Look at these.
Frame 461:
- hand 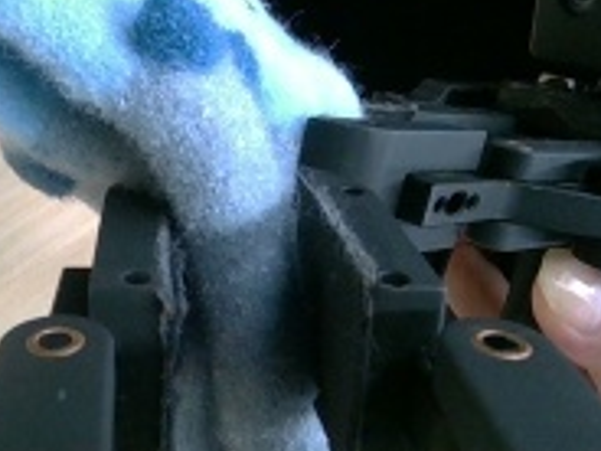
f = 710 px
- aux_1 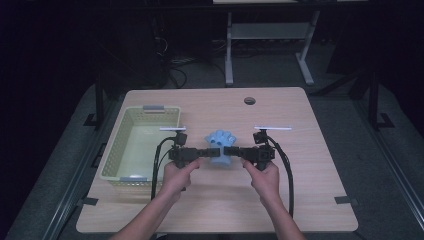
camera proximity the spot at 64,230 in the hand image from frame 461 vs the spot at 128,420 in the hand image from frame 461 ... the spot at 128,420 in the hand image from frame 461
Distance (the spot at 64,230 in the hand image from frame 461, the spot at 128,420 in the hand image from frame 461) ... 20 centimetres
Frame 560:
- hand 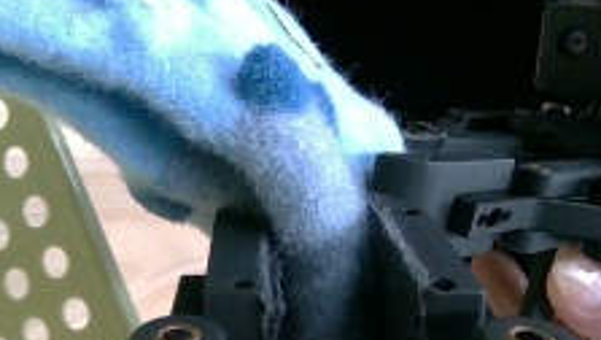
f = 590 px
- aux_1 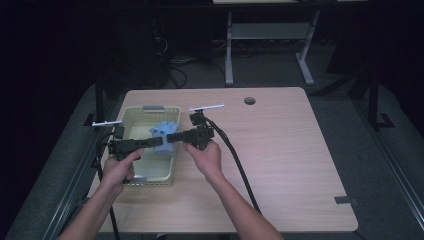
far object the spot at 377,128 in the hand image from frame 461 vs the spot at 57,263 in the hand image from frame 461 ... the spot at 57,263 in the hand image from frame 461
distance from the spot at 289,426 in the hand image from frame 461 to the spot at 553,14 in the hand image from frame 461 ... 16 centimetres
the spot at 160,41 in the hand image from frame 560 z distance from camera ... 9 centimetres
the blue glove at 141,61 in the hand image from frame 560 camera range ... 8 centimetres
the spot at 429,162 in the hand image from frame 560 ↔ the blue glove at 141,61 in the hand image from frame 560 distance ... 6 centimetres
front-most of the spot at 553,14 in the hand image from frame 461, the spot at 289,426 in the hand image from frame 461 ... the spot at 289,426 in the hand image from frame 461
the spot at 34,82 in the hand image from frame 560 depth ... 9 centimetres
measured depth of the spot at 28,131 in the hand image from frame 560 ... 16 centimetres
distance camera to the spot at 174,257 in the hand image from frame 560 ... 32 centimetres
